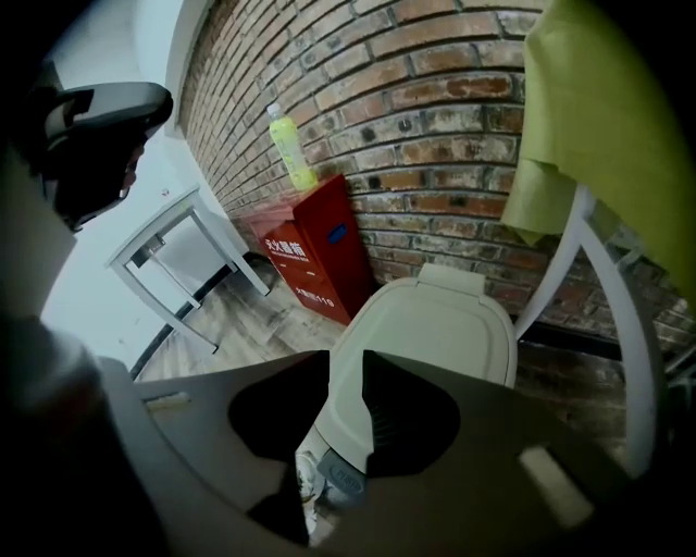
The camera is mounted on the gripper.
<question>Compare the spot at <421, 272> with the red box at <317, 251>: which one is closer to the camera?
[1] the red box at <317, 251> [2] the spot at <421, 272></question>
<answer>2</answer>
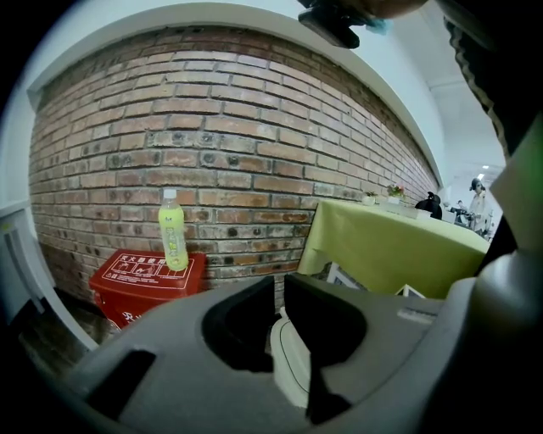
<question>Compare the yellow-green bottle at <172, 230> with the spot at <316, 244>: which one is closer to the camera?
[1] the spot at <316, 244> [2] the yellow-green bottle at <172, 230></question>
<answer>2</answer>
